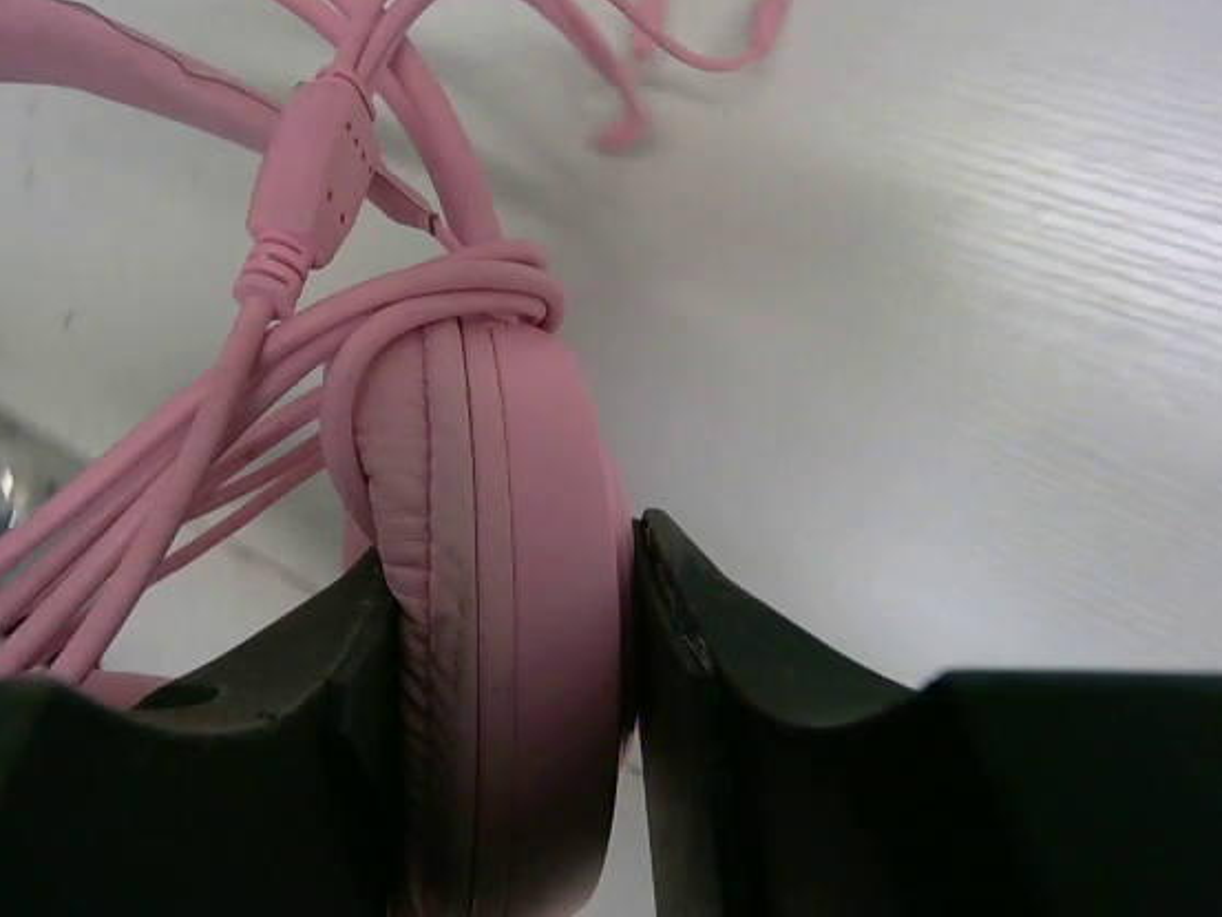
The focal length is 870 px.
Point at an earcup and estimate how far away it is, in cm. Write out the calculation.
Position in the image: (496, 502)
Endpoints: (403, 629), (627, 602)
Apparent span = √((627 − 403)² + (629 − 602)²) = 226 px
Actual span ≈ 2.7 cm
Depth = focal length × actual span / apparent span = 870 × 2.7 / 226 = 10.4 cm
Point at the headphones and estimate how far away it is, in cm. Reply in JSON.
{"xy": [456, 440], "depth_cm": 10.8}
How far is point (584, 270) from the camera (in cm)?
28.8
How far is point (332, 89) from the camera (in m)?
0.129
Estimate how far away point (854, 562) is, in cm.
27.1
